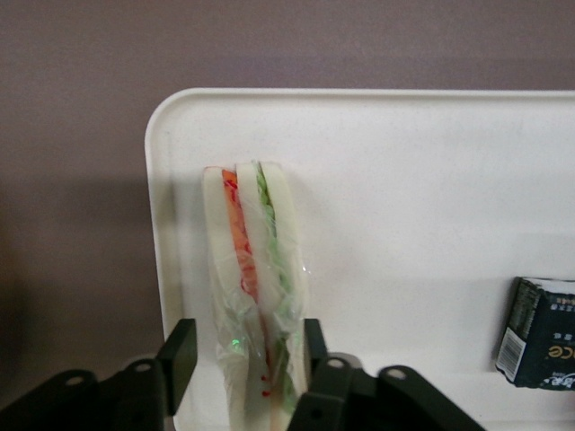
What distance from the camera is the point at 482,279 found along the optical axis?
244 millimetres

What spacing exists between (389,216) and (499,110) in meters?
0.093

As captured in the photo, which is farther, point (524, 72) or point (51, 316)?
point (51, 316)

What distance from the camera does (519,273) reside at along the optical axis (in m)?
0.243

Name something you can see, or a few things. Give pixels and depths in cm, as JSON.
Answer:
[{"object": "sandwich", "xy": [256, 287], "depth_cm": 16.9}]

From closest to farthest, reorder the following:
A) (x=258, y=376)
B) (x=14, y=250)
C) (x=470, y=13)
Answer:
(x=258, y=376) < (x=470, y=13) < (x=14, y=250)

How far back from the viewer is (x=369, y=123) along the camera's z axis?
8.45 inches

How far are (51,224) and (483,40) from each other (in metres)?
0.293

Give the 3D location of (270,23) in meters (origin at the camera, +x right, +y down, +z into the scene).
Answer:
(-0.011, -0.113, 0.200)

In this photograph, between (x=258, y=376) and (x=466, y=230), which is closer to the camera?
(x=258, y=376)

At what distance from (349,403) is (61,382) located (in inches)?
3.33

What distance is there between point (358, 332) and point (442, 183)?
0.390 feet

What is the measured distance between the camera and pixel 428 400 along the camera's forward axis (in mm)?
97

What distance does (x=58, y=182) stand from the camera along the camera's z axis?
221mm

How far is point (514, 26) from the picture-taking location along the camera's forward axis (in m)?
0.202

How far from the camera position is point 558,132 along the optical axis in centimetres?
21.9

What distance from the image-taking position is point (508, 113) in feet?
0.705

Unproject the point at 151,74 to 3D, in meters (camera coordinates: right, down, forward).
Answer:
(-0.082, -0.086, 0.206)
